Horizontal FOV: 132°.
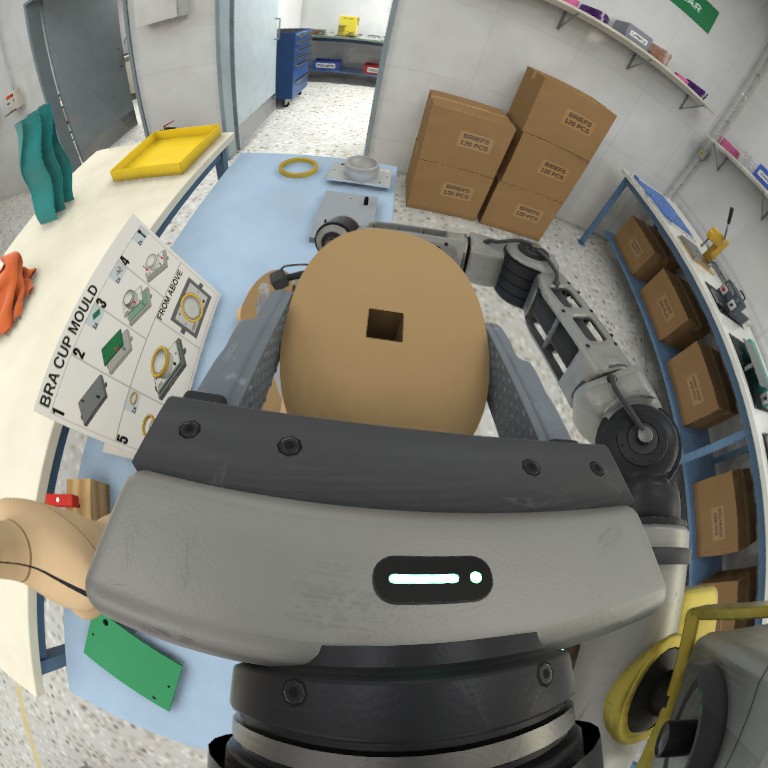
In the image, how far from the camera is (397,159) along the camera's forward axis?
220.4 cm

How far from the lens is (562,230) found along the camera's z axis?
2434mm

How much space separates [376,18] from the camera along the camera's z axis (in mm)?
2676

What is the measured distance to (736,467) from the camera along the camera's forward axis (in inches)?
49.18

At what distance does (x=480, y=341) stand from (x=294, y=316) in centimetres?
7.9

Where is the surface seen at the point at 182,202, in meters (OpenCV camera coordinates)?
(-0.655, -0.590, 0.833)

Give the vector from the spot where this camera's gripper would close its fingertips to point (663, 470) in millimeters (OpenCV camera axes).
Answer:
(242, 103, 62)

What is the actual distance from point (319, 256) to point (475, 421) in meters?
0.101

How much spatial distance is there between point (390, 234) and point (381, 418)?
0.100m

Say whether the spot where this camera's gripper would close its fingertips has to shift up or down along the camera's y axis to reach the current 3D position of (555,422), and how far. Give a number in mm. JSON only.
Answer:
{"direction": "down", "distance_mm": 40}

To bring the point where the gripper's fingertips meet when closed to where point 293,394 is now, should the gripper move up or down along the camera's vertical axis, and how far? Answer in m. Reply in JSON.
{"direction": "down", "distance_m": 0.031}

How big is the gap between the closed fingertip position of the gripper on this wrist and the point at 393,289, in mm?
16

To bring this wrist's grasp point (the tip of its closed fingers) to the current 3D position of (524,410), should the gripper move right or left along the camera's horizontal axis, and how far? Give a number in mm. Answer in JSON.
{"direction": "right", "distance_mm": 45}

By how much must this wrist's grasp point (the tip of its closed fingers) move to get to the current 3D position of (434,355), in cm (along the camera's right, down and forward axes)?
(1.9, 1.6, -1.8)

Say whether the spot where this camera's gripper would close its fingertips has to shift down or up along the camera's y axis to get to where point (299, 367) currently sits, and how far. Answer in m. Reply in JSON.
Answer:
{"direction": "down", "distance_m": 0.022}

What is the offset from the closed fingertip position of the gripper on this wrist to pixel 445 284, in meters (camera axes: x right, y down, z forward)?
(0.027, -0.019, 0.001)

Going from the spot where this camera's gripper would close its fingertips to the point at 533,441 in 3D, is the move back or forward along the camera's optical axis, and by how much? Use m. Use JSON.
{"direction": "back", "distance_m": 0.078}

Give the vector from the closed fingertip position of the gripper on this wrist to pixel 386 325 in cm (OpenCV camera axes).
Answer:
(-0.1, 0.1, -0.2)

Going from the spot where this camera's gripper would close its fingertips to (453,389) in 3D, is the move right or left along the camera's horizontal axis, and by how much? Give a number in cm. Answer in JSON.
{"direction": "right", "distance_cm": 2.5}

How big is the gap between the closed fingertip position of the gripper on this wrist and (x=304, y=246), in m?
0.798
